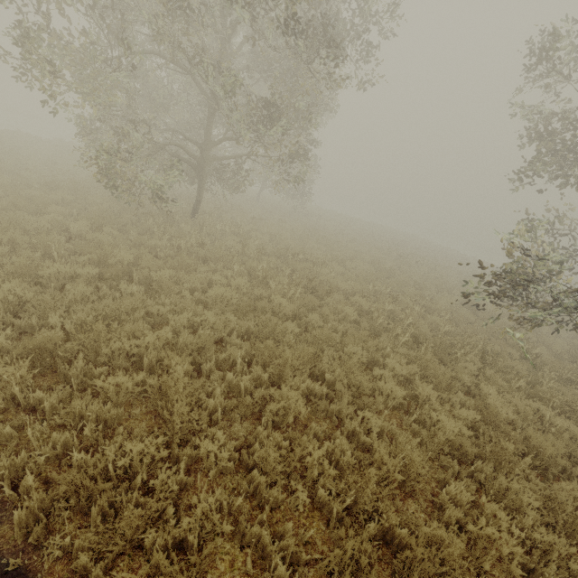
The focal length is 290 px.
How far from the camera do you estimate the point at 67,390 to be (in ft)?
12.3

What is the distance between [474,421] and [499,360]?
416 centimetres

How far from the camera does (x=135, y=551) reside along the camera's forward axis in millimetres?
2770

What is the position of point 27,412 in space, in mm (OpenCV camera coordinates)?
(-3313, 1562, 3662)

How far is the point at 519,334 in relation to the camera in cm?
684

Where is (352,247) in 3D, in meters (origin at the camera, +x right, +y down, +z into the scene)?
(4.25, -2.74, 19.28)

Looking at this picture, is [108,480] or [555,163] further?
[555,163]

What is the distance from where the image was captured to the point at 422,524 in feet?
11.7

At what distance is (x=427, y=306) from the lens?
11648 millimetres

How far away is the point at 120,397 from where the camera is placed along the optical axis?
3982mm

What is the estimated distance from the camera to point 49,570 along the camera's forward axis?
250 centimetres

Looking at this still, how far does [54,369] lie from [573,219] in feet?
52.6

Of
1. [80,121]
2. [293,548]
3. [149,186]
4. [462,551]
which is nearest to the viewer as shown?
[293,548]

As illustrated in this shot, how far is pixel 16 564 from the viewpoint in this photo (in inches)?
96.4

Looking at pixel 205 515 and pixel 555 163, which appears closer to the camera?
pixel 205 515

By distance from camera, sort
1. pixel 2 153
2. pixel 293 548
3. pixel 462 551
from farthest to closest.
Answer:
pixel 2 153, pixel 462 551, pixel 293 548

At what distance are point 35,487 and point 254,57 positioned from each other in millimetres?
16473

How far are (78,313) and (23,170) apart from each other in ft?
38.0

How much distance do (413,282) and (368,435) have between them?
487 inches

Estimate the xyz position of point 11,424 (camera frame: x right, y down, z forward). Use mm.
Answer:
(-3185, 1548, 3314)

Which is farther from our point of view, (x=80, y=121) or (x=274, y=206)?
(x=274, y=206)

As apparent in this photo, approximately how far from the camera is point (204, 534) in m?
2.99
